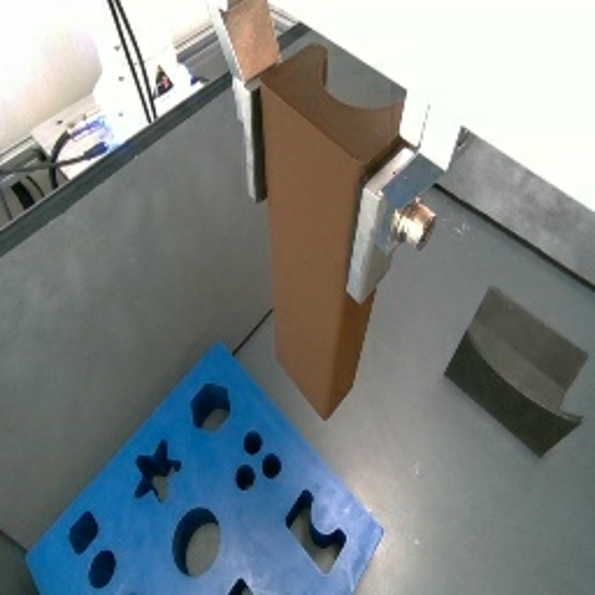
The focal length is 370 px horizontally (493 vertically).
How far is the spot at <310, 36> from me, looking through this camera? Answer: 52.0 centimeters.
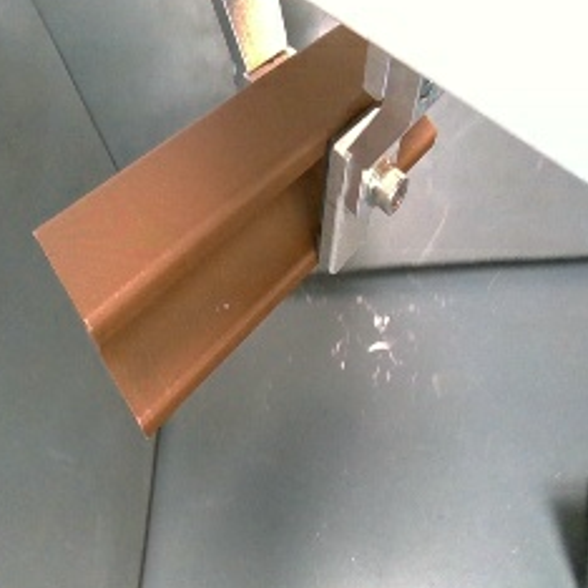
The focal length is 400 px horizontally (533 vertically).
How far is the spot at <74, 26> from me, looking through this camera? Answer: 24.0 centimeters.
